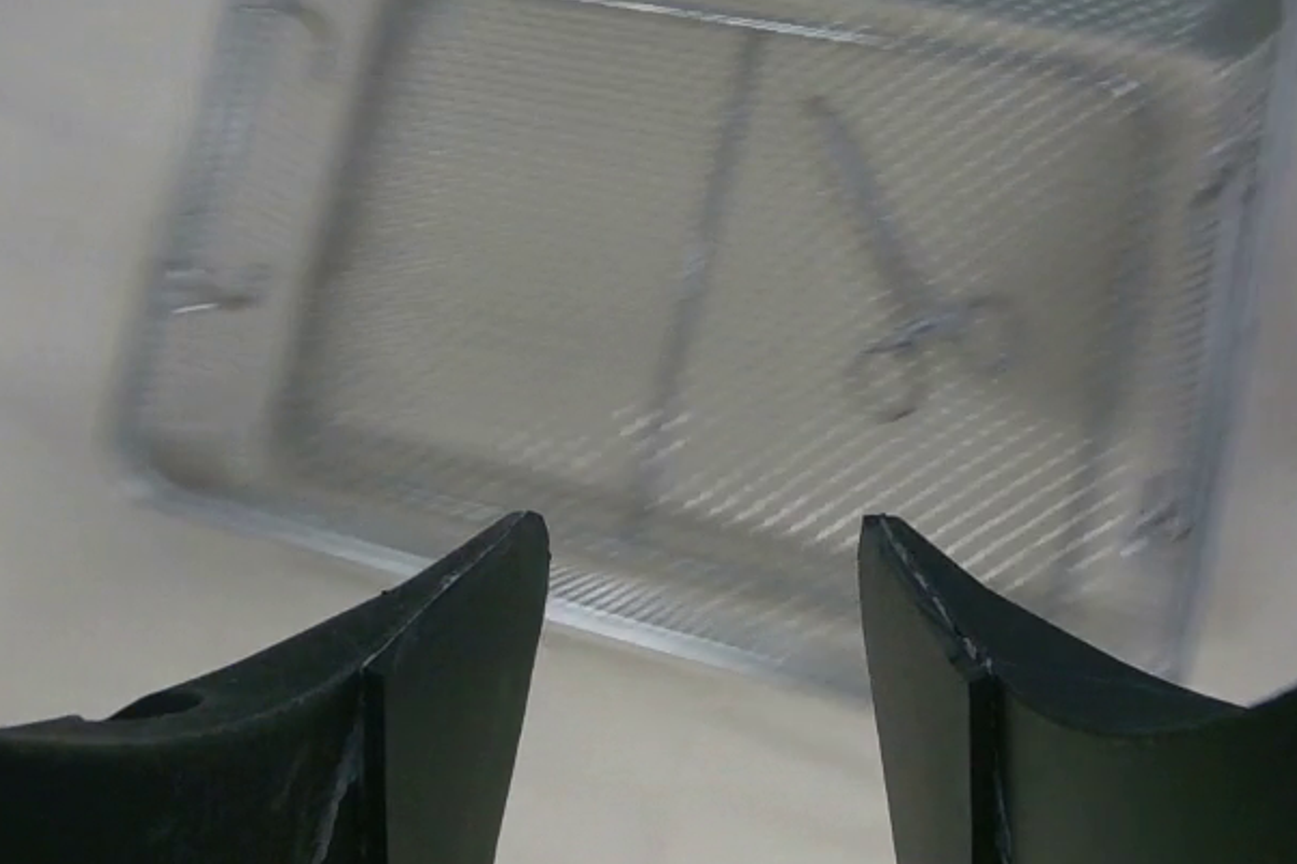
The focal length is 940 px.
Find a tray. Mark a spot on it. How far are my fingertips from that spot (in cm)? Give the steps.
Where the fingertips would meet: pixel (702, 535), depth ≈ 14.9 cm
Tray: pixel (712, 233), depth ≈ 35.9 cm
Forward = object depth − fingertip depth = 35.9 − 14.9 = 21.0 cm
Right of the fingertips ≈ -0.4 cm
Down from the fingertips ≈ -8.9 cm
Distance = √(forward² + right² + down²) = √(21.0² + (-0.4)² + (-8.9)²) = 22.8 cm
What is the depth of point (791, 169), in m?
0.357
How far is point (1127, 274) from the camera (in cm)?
33.4
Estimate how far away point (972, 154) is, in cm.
34.7
